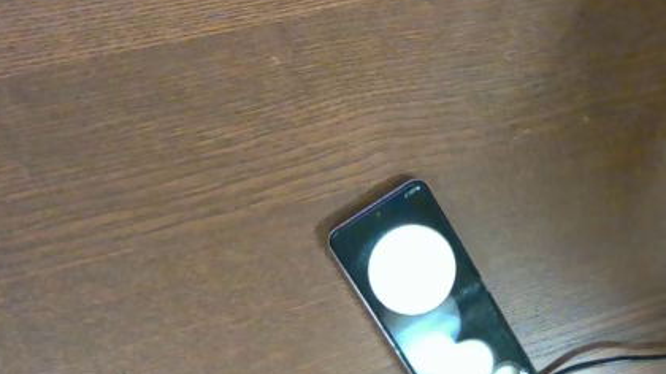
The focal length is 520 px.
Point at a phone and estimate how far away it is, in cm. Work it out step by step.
Pixel: (403, 257)
Edge pixels: (390, 341), (482, 282)
Apparent size = √((482 − 390)² + (341 − 282)²) = 109 px
Actual size ≈ 7.0 cm
Depth = focal length × actual size ÷ apparent size = 520 × 7.0 ÷ 109 = 33.4 cm
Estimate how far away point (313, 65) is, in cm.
30.3
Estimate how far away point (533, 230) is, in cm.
34.6
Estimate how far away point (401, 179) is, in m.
0.321
